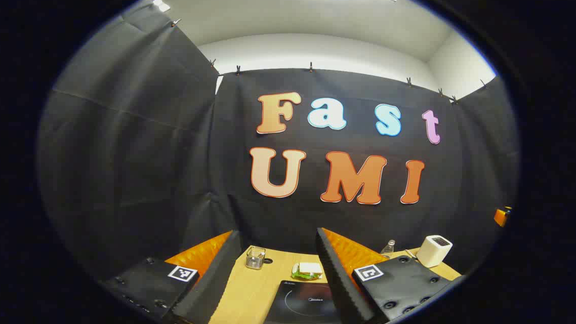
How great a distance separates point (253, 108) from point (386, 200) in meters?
1.034

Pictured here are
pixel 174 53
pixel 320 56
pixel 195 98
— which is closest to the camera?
pixel 174 53

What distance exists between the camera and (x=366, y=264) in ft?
0.243

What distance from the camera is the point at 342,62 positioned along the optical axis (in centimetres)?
108.6

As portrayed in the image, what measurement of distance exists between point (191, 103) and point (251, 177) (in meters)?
0.605

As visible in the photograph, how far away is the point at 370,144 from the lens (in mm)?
825

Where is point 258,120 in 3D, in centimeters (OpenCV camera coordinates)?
(-17.8, -29.1, 96.3)

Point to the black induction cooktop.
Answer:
(304,308)

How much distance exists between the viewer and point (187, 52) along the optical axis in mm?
580

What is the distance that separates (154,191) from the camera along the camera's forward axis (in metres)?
0.491

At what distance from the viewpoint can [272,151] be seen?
91.7 centimetres

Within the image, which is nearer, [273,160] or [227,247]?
[227,247]

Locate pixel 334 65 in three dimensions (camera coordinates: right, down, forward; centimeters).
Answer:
(39.8, -88.4, 106.1)

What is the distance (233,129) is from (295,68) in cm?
67.6

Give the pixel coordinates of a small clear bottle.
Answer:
(389, 248)

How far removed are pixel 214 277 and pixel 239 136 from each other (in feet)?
3.218

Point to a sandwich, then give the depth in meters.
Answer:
(308, 271), 0.491 meters

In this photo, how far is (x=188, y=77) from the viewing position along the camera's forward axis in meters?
0.657

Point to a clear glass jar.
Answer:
[254, 257]

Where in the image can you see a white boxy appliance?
(434, 251)

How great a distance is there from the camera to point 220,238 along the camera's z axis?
115 millimetres

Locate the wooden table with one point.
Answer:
(251, 295)

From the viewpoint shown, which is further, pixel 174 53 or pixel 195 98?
pixel 195 98
